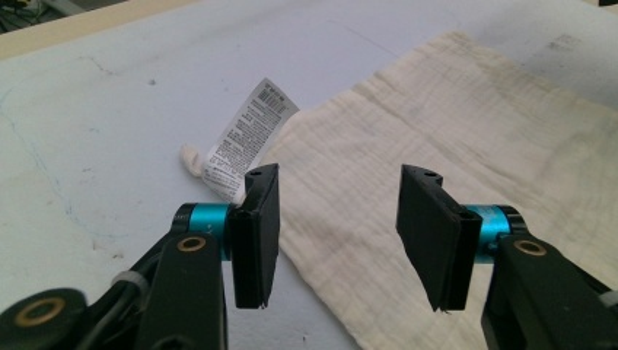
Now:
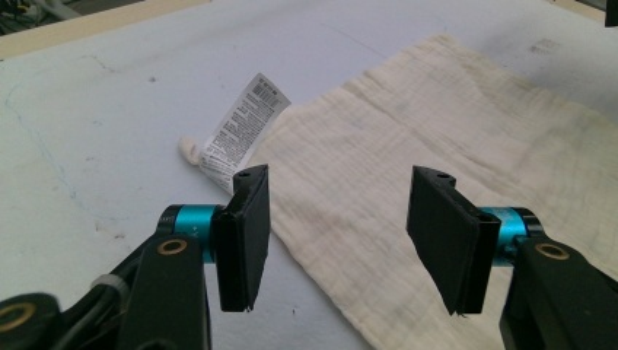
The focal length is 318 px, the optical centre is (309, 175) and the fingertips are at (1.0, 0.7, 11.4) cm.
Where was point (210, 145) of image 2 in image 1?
[213, 155]
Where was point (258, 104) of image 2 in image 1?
[264, 110]
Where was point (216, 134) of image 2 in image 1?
[220, 144]
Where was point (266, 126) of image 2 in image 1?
[272, 133]
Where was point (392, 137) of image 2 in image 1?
[406, 144]
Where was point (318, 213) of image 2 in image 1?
[329, 229]
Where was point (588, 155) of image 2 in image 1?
[614, 162]
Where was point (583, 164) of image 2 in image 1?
[610, 172]
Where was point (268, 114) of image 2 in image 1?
[275, 121]
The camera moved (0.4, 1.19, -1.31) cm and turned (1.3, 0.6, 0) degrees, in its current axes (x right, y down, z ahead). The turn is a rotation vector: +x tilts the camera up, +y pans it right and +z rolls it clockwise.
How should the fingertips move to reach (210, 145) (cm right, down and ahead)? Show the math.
Same point in image 1: (213, 155)
Lens distortion: small
Without the rotation = (213, 155) rotated by (-1.3, -0.6, 0) degrees = (209, 162)
Shift in y = 162 − 145 = 17 px
Pixels from centre = 162 − 175 = -13 px
Depth = (focal length × move down − pixels from centre × move ahead) ÷ shift = (318 × 1.19 − (-13) × (-1.31)) ÷ 17 = (378.42 − 17.03) ÷ 17 = 361.39 ÷ 17 = 21.3 cm
Right of the camera = (x − centre x) × depth ÷ focal length = (210 − 309) × 21.3 ÷ 318 = -6.6 cm
Down from the camera = (y − centre y) × depth ÷ focal length = (145 − 175) × 21.3 ÷ 318 = -2.0 cm
Offset = (right, down, depth) − fingertips = (-6.6, -2.0, 21.3) − (1.0, 0.7, 11.4) = (-7.6, -2.7, 9.9) cm
Between the fingers? no
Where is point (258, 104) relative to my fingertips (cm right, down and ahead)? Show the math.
Same point in image 1: (264, 110)
Lens distortion: small
Without the rotation = (264, 110) rotated by (-1.3, -0.6, 0) degrees = (261, 117)
Shift in y = 117 − 104 = 13 px
Pixels from centre = 117 − 175 = -58 px
Depth = (focal length × move down − pixels from centre × move ahead) ÷ shift = (318 × 1.19 − (-58) × (-1.31)) ÷ 13 = (378.42 − 75.98) ÷ 13 = 302.44 ÷ 13 = 23.3 cm
Right of the camera = (x − centre x) × depth ÷ focal length = (258 − 309) × 23.3 ÷ 318 = -3.7 cm
Down from the camera = (y − centre y) × depth ÷ focal length = (104 − 175) × 23.3 ÷ 318 = -5.2 cm
Offset = (right, down, depth) − fingertips = (-3.7, -5.2, 23.3) − (1.0, 0.7, 11.4) = (-4.7, -5.9, 11.9) cm
Between the fingers? no
